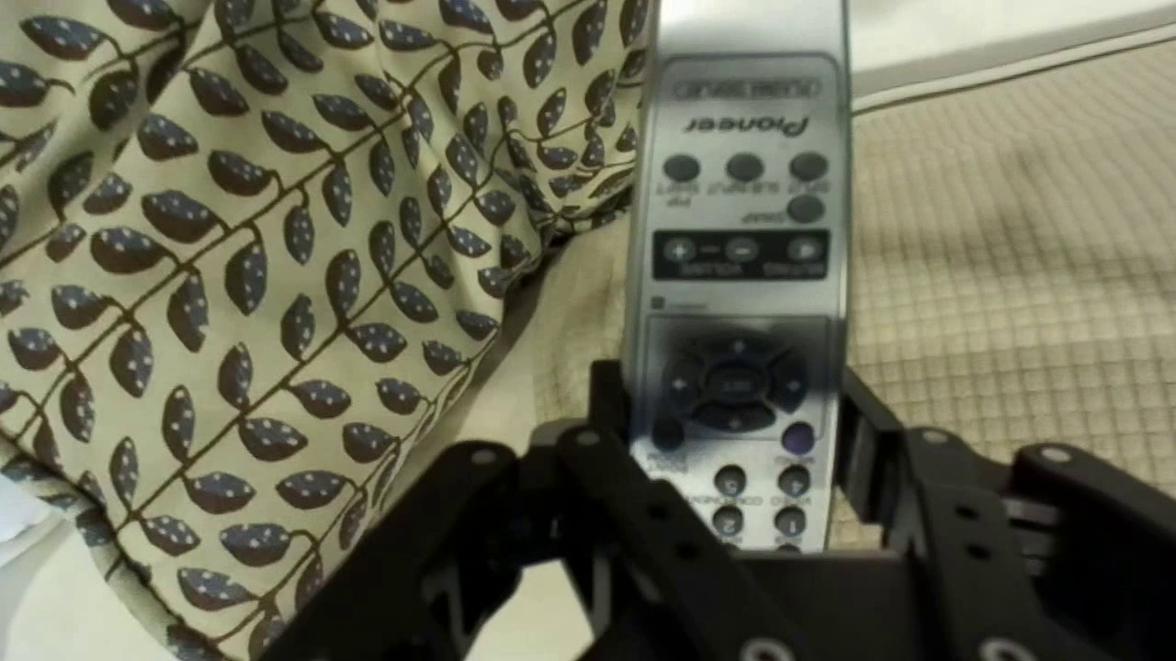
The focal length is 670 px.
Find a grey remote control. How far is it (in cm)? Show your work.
Pixel: (743, 295)
Edge pixels: (628, 266), (846, 277)
Size in pixels = √((846 − 628)² + (277 − 266)²) = 218 px
Actual size ≈ 4.5 cm
Distance from the camera = focal length × actual size / size in pixels = 670 × 4.5 / 218 = 13.8 cm
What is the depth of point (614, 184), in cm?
30.9
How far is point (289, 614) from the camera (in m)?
0.207
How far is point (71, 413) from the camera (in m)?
0.190
